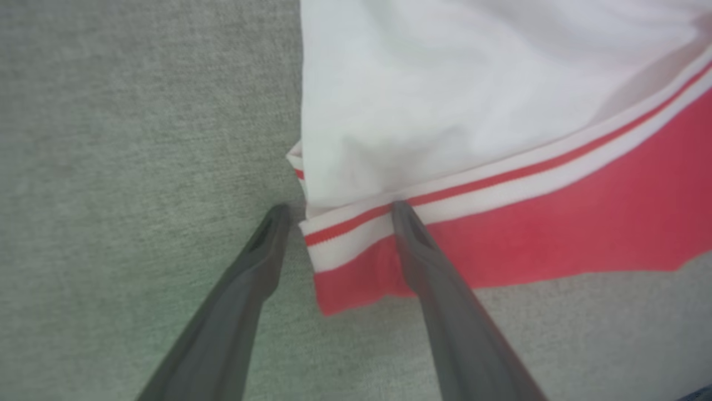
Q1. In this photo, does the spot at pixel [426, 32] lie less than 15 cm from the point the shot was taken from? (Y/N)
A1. Y

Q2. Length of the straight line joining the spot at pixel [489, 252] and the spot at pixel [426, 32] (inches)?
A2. 3.2

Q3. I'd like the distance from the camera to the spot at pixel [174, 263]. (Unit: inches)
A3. 3.6

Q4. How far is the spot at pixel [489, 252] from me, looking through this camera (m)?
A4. 0.106

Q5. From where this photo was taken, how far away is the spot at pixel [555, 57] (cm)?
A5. 9.4

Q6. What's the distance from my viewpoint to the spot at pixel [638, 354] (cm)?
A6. 13.1

